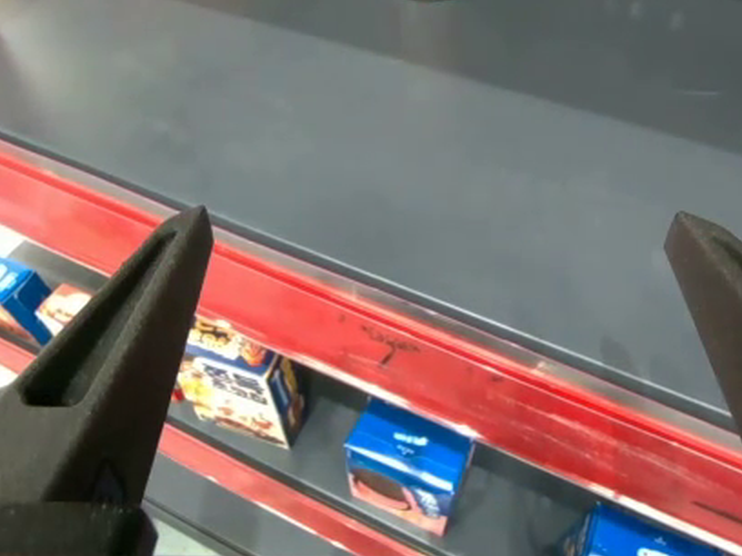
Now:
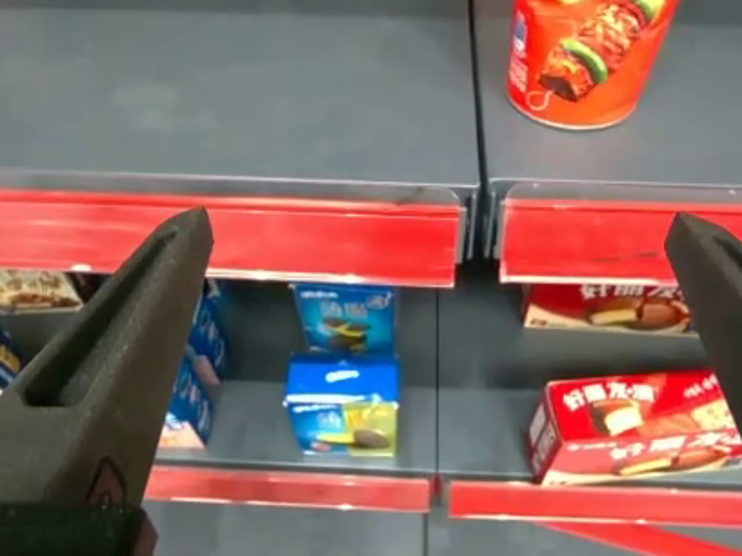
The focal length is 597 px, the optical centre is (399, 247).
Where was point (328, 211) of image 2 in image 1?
out of view
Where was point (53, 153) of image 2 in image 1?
[567, 330]
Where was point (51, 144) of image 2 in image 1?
[561, 315]
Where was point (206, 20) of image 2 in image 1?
[709, 184]
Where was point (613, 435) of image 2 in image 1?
out of view
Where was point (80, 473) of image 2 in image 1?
on the gripper
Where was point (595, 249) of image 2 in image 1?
out of view
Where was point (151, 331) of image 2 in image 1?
on the gripper
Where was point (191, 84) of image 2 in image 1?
hidden
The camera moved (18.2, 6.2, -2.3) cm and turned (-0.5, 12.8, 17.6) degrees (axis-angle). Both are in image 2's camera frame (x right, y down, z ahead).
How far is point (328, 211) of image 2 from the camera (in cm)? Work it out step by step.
Same point in image 1: out of view, so can't triangulate
Depth by eye: about 26.1 cm
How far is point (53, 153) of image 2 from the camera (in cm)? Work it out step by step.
Same point in image 1: (567, 330)
Lens distortion: small
Without the rotation = (567, 330) rotated by (0.5, -12.8, -17.6) degrees = (447, 289)
Parallax in x = 447 - 53 = 394 px
Pixels from centre = 447 - 399 = 48 px
Depth = (focal length * move right - pixels from centre * move ahead) / parallax = (597 * 18.2 - 48 * (-2.3)) / 394 = (10865.4 - (-110.4)) / 394 = 10975.8 / 394 = 27.9 cm
